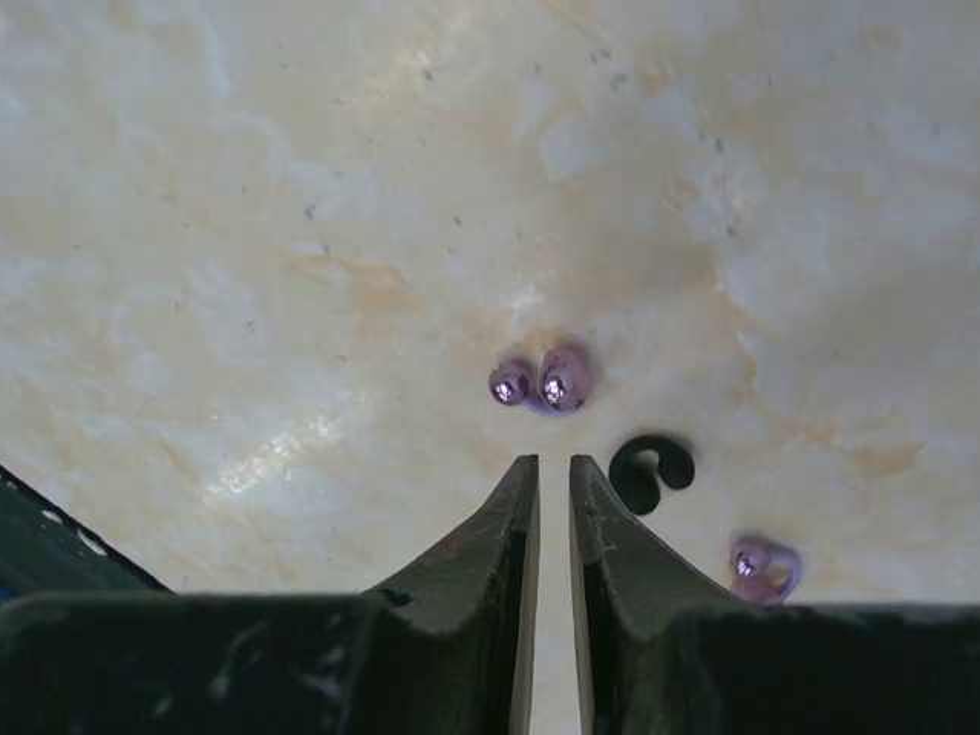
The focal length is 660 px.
How far into the scene is the black loose bud at [646, 470], counting from the camera?
Answer:
21.2 centimetres.
Where does the black loose bud at [646, 470] sit laterally compared with the fingertips?
Answer:
2.8 centimetres right.
What forward distance along the approach axis separates the fingertips from the single purple bud at [764, 568]?
Answer:
1.6 centimetres.
Relative to the TCP, is the single purple bud at [764, 568] off to the right? True or false?
Answer:
True.
